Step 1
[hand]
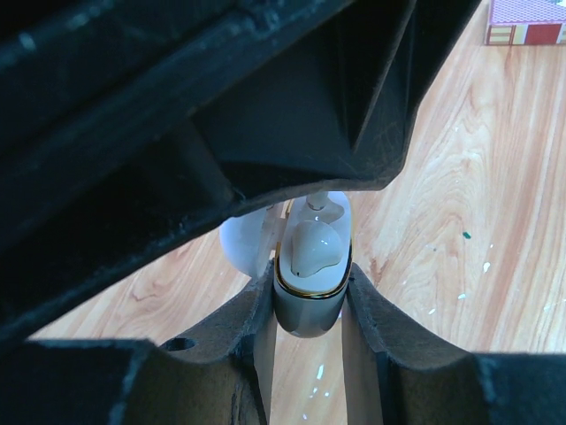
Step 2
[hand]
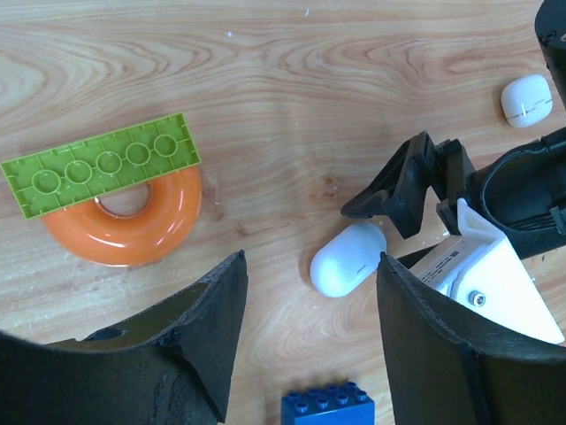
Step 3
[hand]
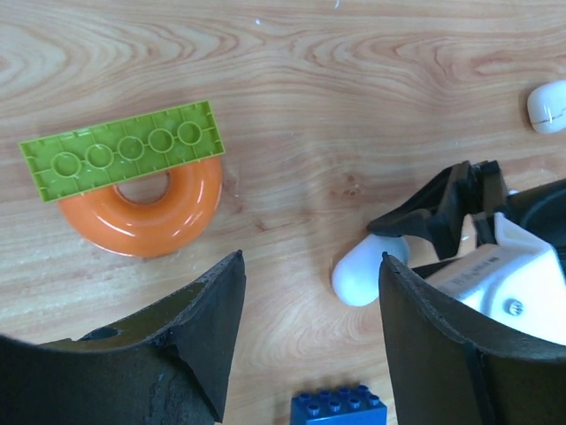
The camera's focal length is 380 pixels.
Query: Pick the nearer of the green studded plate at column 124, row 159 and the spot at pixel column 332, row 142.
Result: The green studded plate at column 124, row 159, it seems.
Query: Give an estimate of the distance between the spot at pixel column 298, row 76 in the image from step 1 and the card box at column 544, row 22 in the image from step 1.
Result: The distance is about 36.0 centimeters.
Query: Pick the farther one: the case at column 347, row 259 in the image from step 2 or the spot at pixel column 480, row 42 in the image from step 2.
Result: That would be the spot at pixel column 480, row 42 in the image from step 2.
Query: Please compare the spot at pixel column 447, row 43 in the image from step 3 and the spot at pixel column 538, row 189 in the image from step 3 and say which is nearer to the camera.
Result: The nearer one is the spot at pixel column 538, row 189 in the image from step 3.
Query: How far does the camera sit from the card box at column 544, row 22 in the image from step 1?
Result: Maybe 30.8 centimeters.
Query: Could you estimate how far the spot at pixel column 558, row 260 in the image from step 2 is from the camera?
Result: About 38.4 centimeters.
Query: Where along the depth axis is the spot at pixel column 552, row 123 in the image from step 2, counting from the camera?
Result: The camera is 38.0 centimeters from the spot at pixel column 552, row 123 in the image from step 2.
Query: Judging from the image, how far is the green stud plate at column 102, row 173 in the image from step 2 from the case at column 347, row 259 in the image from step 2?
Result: ~16.8 centimeters
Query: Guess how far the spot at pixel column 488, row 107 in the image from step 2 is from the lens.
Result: That's 35.2 centimeters.
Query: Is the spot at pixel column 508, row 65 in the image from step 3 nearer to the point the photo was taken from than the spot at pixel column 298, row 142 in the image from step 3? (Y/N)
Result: N.
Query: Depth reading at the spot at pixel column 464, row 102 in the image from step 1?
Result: The spot at pixel column 464, row 102 in the image from step 1 sits about 31.3 centimeters away.
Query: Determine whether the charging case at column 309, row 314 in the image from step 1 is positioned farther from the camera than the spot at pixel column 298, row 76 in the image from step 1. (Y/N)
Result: Y.
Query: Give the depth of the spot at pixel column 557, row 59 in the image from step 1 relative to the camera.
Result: 30.8 centimeters or so.
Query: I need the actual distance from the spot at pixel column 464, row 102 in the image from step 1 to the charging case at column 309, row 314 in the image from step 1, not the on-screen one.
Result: 27.9 centimeters
